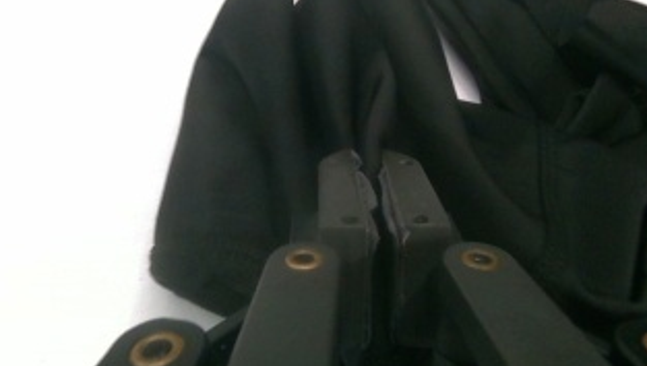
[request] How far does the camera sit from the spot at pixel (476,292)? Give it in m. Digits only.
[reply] 0.064
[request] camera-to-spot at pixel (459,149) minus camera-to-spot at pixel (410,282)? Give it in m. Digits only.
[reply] 0.068
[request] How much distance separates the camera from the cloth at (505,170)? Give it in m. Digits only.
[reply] 0.168
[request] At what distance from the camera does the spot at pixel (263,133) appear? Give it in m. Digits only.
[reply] 0.140
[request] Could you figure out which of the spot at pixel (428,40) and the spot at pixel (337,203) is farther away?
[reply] spot at pixel (428,40)
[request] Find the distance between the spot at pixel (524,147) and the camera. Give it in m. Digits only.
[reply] 0.174
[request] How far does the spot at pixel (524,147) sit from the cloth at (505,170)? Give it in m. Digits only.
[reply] 0.014
